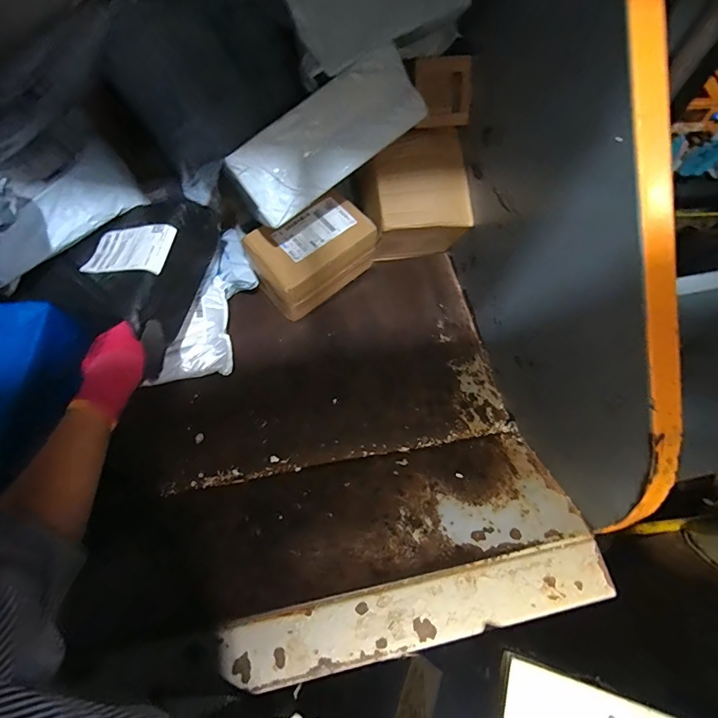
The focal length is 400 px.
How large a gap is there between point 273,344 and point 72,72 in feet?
1.415

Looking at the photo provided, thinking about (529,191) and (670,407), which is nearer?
(670,407)

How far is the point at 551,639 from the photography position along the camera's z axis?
1475 mm

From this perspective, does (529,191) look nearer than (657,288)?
No

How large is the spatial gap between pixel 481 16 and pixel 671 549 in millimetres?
1617

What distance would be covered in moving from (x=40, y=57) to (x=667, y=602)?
6.558ft

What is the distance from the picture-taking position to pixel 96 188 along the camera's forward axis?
0.572 meters

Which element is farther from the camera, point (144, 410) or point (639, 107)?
point (144, 410)

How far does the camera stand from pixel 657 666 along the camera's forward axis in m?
1.292

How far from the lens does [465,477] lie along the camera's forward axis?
0.580m

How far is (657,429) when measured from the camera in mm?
402

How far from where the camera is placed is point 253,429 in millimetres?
630

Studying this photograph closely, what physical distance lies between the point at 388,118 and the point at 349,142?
0.211ft

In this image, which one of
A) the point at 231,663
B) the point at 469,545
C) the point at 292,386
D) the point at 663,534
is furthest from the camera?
the point at 663,534

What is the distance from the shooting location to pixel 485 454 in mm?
615

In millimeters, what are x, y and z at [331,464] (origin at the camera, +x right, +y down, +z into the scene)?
(-41, 161, 611)

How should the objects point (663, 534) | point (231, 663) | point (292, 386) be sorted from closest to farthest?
1. point (231, 663)
2. point (292, 386)
3. point (663, 534)

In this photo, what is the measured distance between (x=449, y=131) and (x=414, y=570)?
25.92 inches

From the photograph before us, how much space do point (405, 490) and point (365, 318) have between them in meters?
0.314

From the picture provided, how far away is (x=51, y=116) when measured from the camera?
0.527 m

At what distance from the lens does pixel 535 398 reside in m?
0.626

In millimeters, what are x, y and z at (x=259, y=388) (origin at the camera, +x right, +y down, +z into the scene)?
(-162, 47, 657)

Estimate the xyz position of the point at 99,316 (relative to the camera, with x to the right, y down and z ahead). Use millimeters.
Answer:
(-346, -57, 535)
